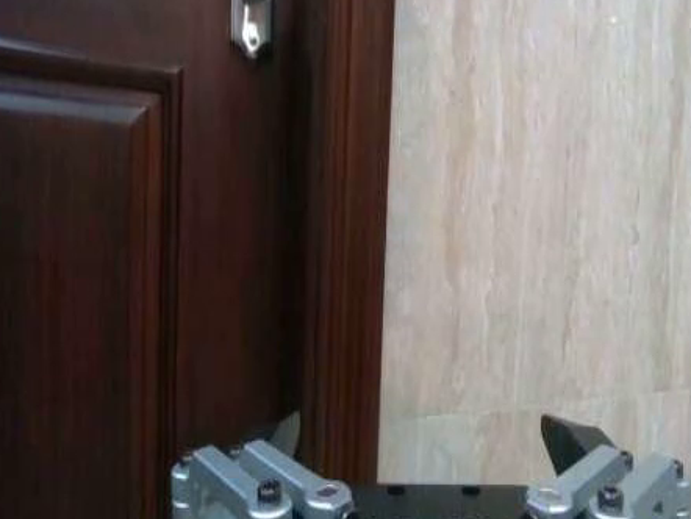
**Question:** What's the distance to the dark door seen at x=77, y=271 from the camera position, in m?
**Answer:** 0.536 metres

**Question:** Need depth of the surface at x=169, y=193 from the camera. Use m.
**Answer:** 0.552 metres

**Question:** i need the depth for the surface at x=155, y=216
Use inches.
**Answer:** 21.7 inches

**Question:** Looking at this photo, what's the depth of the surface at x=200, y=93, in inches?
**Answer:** 21.7 inches

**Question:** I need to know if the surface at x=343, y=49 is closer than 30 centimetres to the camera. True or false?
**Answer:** false

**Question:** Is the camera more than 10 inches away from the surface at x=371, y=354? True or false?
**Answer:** true

